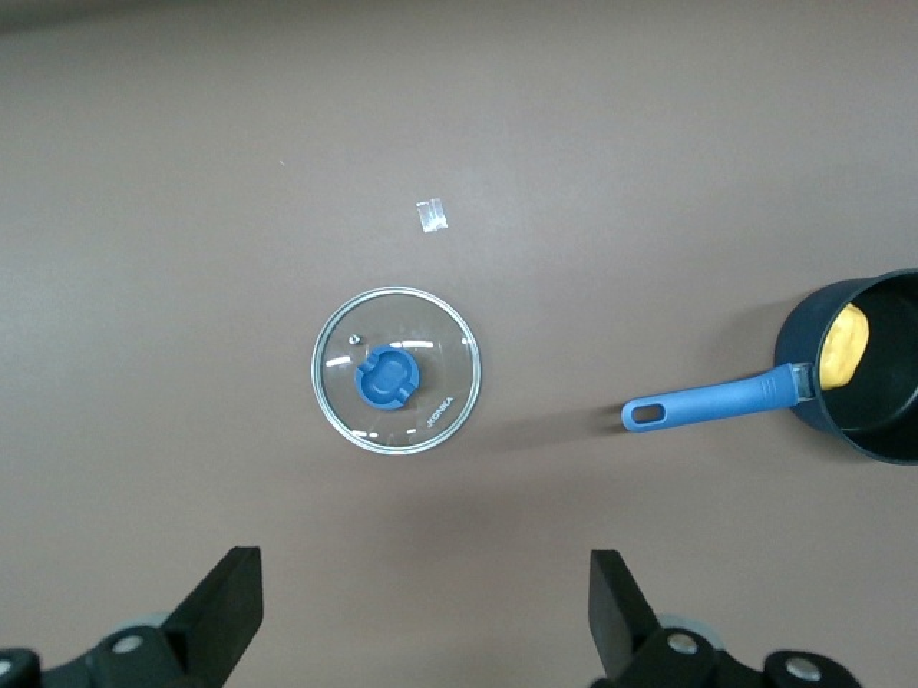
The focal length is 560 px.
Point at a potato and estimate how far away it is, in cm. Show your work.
Position in the image: (849, 333)
Endpoints: (827, 390), (859, 309)
Apparent span = √((859 − 827)² + (390 − 309)²) = 87 px
Physical span ≈ 8.0 cm
Distance from the camera = focal length × physical span ÷ apparent span = 560 × 8.0 ÷ 87 = 51.5 cm
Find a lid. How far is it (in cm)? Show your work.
Position in the image: (396, 364)
Endpoints: (311, 370), (479, 370)
Apparent span = 479 − 311 = 168 px
Physical span ≈ 17.0 cm
Distance from the camera = focal length × physical span ÷ apparent span = 560 × 17.0 ÷ 168 = 56.7 cm
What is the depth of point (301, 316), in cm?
56.2
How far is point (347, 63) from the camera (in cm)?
53.9
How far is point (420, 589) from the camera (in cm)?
57.9
